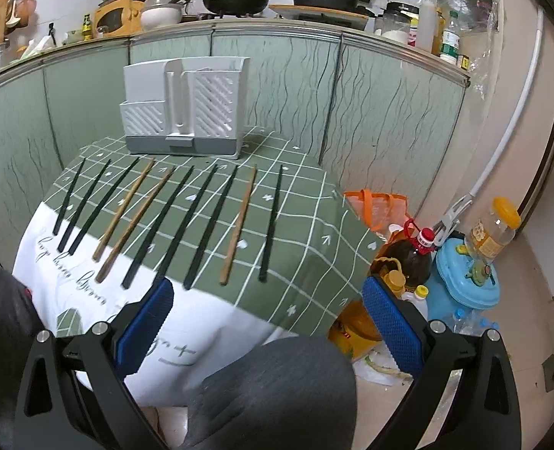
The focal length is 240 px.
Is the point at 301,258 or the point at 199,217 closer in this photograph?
the point at 301,258

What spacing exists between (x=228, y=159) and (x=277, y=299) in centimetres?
27.5

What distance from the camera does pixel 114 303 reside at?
18.0 cm

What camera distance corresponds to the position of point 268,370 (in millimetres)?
163

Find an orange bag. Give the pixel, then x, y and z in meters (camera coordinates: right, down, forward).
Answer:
(378, 208), at (0.331, -0.052, 0.714)

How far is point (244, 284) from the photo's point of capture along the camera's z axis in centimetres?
22.7

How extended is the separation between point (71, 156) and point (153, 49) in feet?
1.816

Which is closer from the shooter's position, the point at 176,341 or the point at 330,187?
the point at 176,341

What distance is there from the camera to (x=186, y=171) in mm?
365

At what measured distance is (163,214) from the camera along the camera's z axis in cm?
28.1

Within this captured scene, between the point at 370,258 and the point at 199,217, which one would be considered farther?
the point at 370,258

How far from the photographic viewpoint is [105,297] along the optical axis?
0.592 feet

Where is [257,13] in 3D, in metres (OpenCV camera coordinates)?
(-0.087, -1.111, 0.855)

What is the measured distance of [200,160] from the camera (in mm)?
400

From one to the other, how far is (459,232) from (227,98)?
0.786 metres

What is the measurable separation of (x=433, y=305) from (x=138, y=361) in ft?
2.396

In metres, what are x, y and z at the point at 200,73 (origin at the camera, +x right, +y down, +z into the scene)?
(-0.120, -0.240, 0.302)

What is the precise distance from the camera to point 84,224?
0.246 meters

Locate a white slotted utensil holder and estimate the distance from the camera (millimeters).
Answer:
[185, 110], 350 millimeters
